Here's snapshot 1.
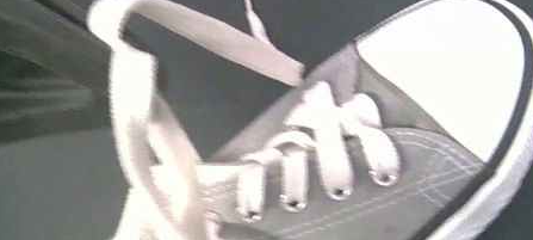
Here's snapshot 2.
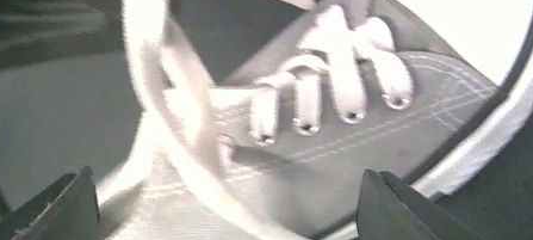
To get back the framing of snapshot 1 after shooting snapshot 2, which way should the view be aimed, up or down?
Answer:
up
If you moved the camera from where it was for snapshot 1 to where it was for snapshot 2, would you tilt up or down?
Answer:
down
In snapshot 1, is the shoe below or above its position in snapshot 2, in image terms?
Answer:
below
